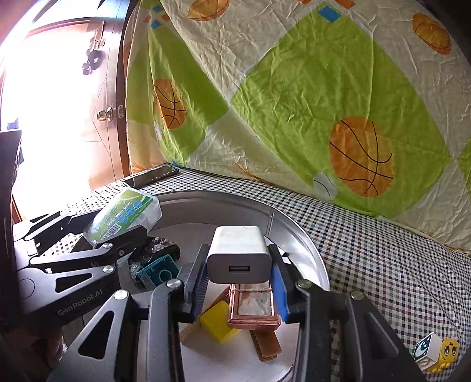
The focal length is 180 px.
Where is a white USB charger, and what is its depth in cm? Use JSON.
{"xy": [239, 252], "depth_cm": 10.0}
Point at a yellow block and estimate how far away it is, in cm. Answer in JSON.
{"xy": [217, 322], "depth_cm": 13.0}
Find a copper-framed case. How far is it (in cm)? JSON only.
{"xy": [253, 308], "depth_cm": 12.7}
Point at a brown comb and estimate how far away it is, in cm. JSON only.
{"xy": [266, 344], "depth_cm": 11.1}
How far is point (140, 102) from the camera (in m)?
0.50
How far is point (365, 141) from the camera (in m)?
0.27
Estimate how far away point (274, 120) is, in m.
0.35
